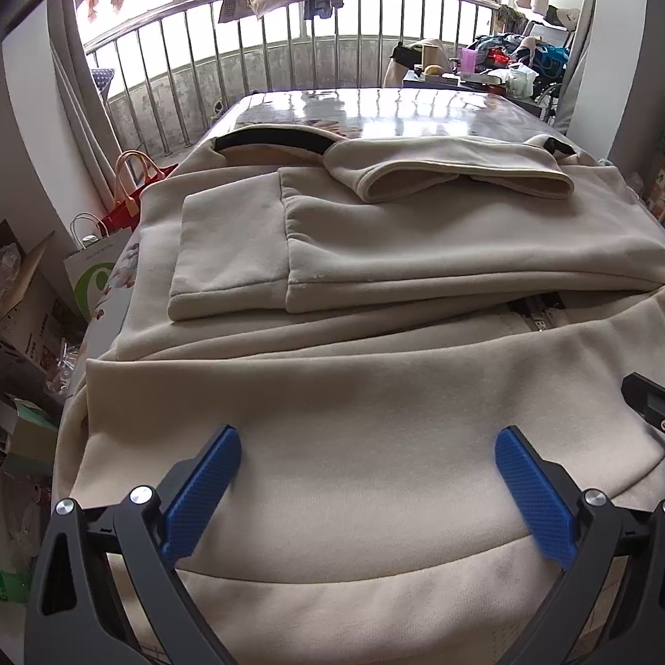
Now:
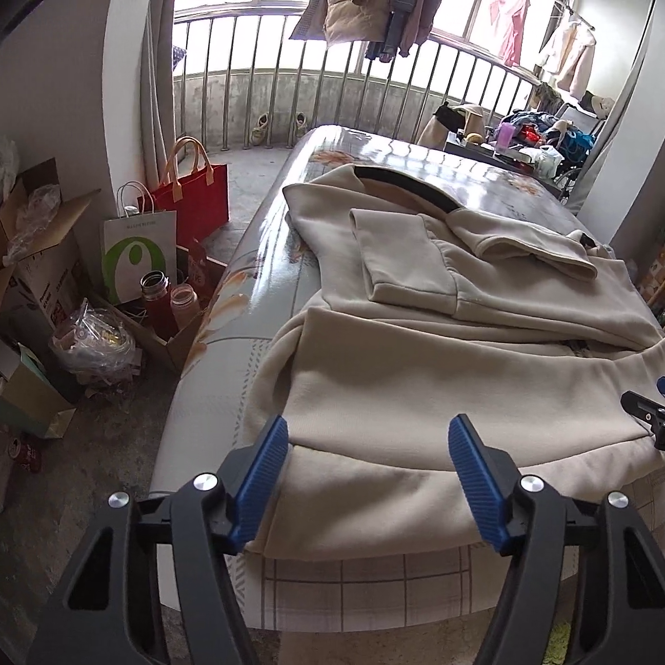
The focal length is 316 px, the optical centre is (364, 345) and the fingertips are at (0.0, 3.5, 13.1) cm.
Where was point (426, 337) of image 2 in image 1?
[212, 366]
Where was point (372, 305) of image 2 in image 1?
[166, 330]
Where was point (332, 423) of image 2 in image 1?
[110, 493]
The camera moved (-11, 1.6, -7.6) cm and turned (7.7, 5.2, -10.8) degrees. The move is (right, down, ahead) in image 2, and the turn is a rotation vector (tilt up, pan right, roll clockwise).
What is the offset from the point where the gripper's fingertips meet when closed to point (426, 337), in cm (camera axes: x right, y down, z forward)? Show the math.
Match in image 1: (212, 366)
Lens distortion: noticeable, but triangulation still works here
Corrected for the turn = (212, 366) rotated by (-7.7, -5.2, 10.8) degrees = (167, 377)
Shift in x = 167 - 426 = -259 px
Pixels from centre = 167 - 364 = -197 px
Depth = (focal length · move right - pixels from centre · move ahead) / shift = (316 · (-11) - (-197) · (-7.6)) / (-259) = (-3476 - 1497.2) / (-259) = -4973.2 / (-259) = 19.2 cm
Right of the camera = (x - centre x) · depth / focal length = (426 - 364) · 19.2 / 316 = 3.8 cm
Down from the camera = (y - centre y) · depth / focal length = (337 - 345) · 19.2 / 316 = -0.5 cm
Offset = (right, down, depth) - fingertips = (3.8, -0.5, 19.2) - (0.0, 3.5, 13.1) = (3.8, -4.0, 6.1) cm
Between the fingers? no
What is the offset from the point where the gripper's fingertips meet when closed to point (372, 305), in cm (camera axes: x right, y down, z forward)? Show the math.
Match in image 1: (166, 330)
Lens distortion: too large to triangulate
Depth ≈ 19.7 cm
Right of the camera = (x - centre x) · depth / focal length = (372 - 364) · 19.7 / 316 = 0.5 cm
Down from the camera = (y - centre y) · depth / focal length = (305 - 345) · 19.7 / 316 = -2.5 cm
Offset = (right, down, depth) - fingertips = (0.5, -2.5, 19.7) - (0.0, 3.5, 13.1) = (0.5, -6.0, 6.6) cm
Between the fingers? no
